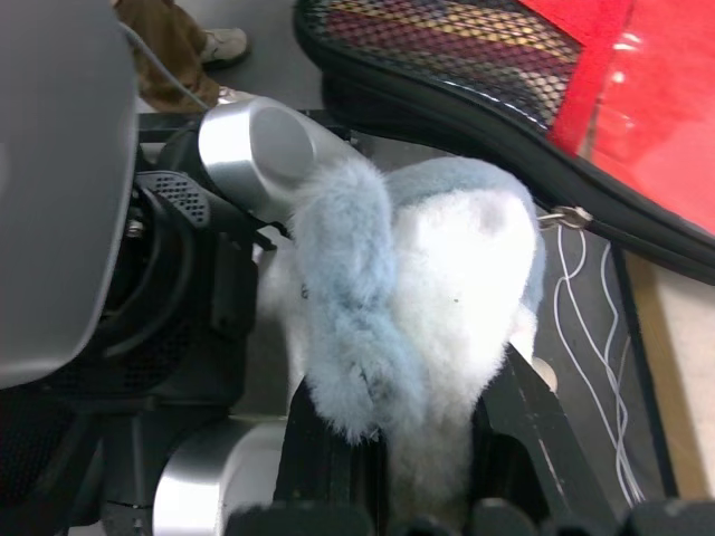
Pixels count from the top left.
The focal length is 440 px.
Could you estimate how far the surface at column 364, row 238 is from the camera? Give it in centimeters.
Its depth is about 6.1cm.
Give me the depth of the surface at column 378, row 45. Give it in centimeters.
Its depth is about 19.1cm.
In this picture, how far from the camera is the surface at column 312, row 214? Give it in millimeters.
I'd estimate 63mm.
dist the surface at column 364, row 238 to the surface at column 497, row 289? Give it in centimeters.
Looks like 2.3cm.
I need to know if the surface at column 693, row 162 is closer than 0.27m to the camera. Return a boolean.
true
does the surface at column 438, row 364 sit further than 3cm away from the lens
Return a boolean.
true
